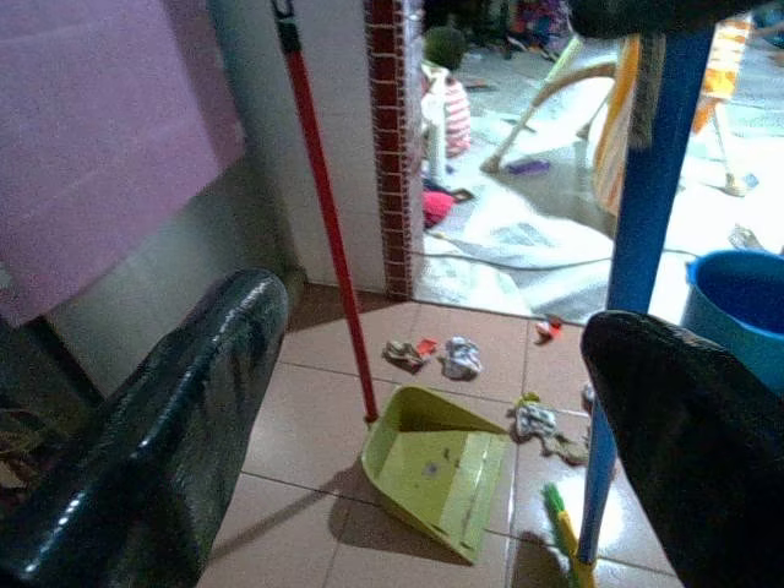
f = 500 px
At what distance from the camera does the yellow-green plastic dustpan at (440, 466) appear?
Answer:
Seen from the camera, the yellow-green plastic dustpan at (440, 466) lies at a depth of 38.7in.
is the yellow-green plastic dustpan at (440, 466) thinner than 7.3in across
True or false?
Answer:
false
